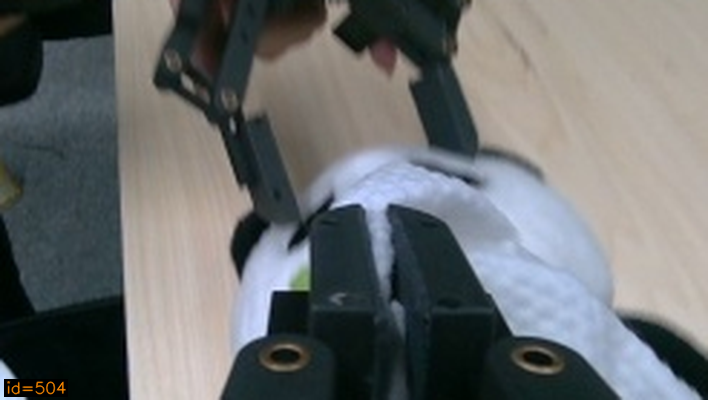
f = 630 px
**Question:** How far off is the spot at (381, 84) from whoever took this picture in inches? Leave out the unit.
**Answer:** 15.7

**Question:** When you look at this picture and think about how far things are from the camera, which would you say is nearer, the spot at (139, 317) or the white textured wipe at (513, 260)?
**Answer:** white textured wipe at (513, 260)

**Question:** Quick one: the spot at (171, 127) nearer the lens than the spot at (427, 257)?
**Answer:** no

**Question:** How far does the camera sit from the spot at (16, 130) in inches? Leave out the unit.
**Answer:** 53.0

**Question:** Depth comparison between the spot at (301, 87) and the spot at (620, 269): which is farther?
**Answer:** spot at (301, 87)

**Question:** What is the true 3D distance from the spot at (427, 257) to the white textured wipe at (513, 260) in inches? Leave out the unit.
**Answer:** 1.6

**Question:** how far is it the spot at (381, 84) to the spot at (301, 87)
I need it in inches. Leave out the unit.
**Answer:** 2.0

